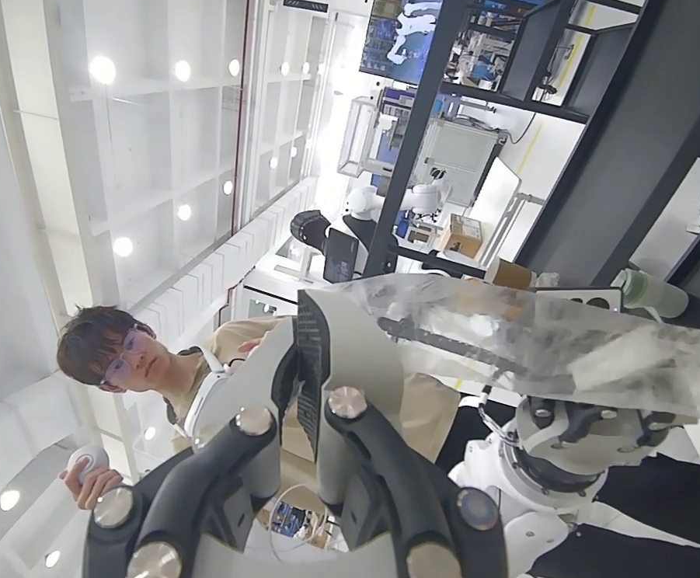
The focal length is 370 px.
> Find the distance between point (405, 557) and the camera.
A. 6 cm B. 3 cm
A. 6 cm
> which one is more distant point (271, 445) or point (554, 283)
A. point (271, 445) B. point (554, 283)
B. point (554, 283)
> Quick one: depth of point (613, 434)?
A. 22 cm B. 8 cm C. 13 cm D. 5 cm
A. 22 cm
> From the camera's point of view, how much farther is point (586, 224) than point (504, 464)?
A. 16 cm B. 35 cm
B. 35 cm
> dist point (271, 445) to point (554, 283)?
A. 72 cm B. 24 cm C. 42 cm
A. 72 cm
